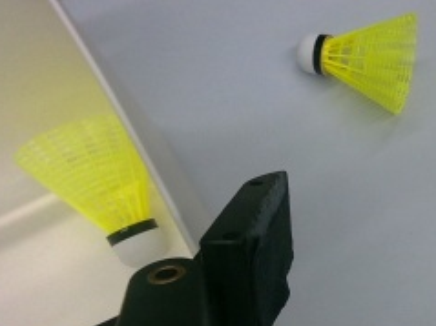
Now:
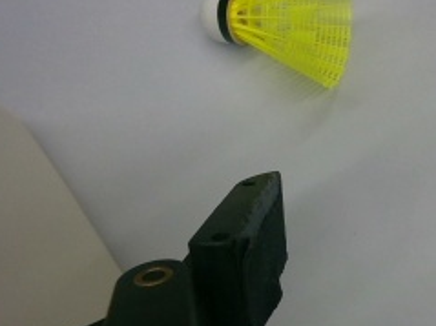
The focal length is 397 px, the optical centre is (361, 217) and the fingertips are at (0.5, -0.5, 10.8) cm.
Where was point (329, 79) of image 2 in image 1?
[394, 106]
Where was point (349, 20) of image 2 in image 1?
[411, 62]
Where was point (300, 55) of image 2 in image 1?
[372, 85]
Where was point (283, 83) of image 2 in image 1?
[356, 108]
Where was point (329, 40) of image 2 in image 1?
[396, 77]
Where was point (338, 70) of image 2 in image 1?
[401, 100]
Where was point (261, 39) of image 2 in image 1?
[346, 72]
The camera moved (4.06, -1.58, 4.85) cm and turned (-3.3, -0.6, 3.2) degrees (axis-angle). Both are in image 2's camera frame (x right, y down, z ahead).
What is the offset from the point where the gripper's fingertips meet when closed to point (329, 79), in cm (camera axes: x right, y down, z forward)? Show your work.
Match in image 1: (394, 106)
Lens distortion: small
With the camera's turn undone = (394, 106) rotated by (3.3, 0.6, -3.2) degrees = (392, 79)
Disparity in x = 392 − 329 = 63 px
Pixels from centre = 392 − 361 = 31 px
Depth = (focal length × move right − pixels from centre × move ahead) / disparity = (397 × 4.06 − 31 × 4.85) / 63 = (1611.82 − 150.35) / 63 = 1461.47 / 63 = 23.2 cm
Right of the camera = (x − centre x) × depth / focal length = (329 − 361) × 23.2 / 397 = -1.9 cm
Down from the camera = (y − centre y) × depth / focal length = (79 − 217) × 23.2 / 397 = -8.1 cm
Offset = (right, down, depth) − fingertips = (-1.9, -8.1, 23.2) − (0.5, -0.5, 10.8) = (-2.4, -7.6, 12.4) cm
Between the fingers? no
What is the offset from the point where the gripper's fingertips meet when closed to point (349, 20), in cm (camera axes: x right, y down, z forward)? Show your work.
Match in image 1: (411, 62)
Lens distortion: small
With the camera's turn undone = (411, 62) rotated by (3.3, 0.6, -3.2) degrees = (407, 32)
Disparity in x = 407 − 349 = 58 px
Pixels from centre = 407 − 361 = 46 px
Depth = (focal length × move right − pixels from centre × move ahead) / disparity = (397 × 4.06 − 46 × 4.85) / 58 = (1611.82 − 223.1) / 58 = 1388.72 / 58 = 23.9 cm
Right of the camera = (x − centre x) × depth / focal length = (349 − 361) × 23.9 / 397 = -0.7 cm
Down from the camera = (y − centre y) × depth / focal length = (20 − 217) × 23.9 / 397 = -11.9 cm
Offset = (right, down, depth) − fingertips = (-0.7, -11.9, 23.9) − (0.5, -0.5, 10.8) = (-1.2, -11.4, 13.1) cm
Between the fingers? no
